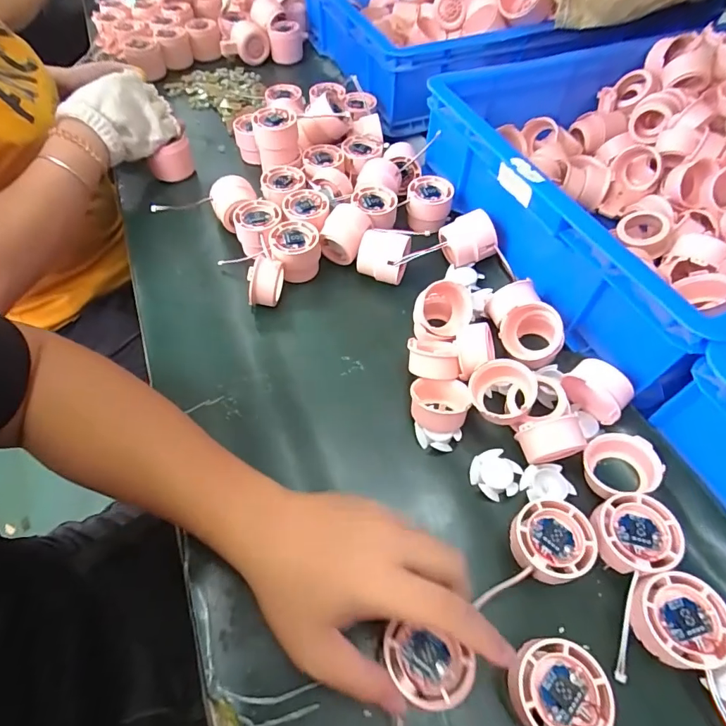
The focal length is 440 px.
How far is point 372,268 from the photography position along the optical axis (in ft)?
1.604

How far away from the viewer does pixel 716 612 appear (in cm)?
29.7

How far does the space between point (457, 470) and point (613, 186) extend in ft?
1.311

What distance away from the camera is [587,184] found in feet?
1.742

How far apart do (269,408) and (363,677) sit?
0.745 feet

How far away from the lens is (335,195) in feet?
1.784

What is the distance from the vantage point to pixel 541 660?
280 mm

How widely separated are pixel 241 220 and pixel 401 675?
441 mm

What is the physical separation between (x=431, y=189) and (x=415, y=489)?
0.351 m

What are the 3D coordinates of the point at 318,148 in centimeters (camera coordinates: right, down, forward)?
(-5.9, -28.3, 57.8)

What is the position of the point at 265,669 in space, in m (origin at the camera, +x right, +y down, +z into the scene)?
(-0.067, 0.208, 0.304)

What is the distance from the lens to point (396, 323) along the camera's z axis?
1.540 feet

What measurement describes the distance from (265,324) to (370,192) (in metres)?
0.204

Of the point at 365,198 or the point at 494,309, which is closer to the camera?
the point at 494,309

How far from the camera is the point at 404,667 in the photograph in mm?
271

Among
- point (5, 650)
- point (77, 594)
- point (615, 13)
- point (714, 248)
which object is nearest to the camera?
point (5, 650)

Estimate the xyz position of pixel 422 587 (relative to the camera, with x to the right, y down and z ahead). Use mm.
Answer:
(33, 126, 252)

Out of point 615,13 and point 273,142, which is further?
point 615,13

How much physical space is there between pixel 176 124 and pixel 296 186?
18.5cm

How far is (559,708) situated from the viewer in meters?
0.267

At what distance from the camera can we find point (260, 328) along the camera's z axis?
1.560 ft

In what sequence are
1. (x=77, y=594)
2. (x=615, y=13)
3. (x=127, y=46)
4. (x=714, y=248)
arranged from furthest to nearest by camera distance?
(x=127, y=46) → (x=615, y=13) → (x=714, y=248) → (x=77, y=594)

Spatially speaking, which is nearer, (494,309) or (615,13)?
(494,309)
